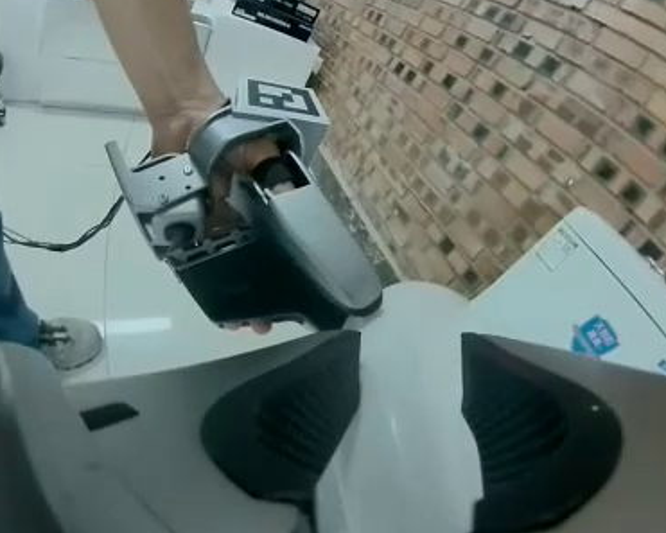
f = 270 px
- Estimate the distance between the camera and the spot at pixel (566, 38). (in centimeters) Just the number.
= 31.4
- Looking at this photo, is the spot at pixel (336, 203) or the spot at pixel (559, 29) farther from where the picture was taken?
= spot at pixel (336, 203)
- What's the camera's distance to the spot at pixel (404, 119) in centimeters? Just the number.
= 78.2
- Let me know whether the spot at pixel (252, 40) is farther from the camera than 40 centimetres. Reply YES or NO.
= YES.
- how far away is the spot at pixel (347, 200) from the camera in this shot
(in centimeters) Just the number.
= 107.8
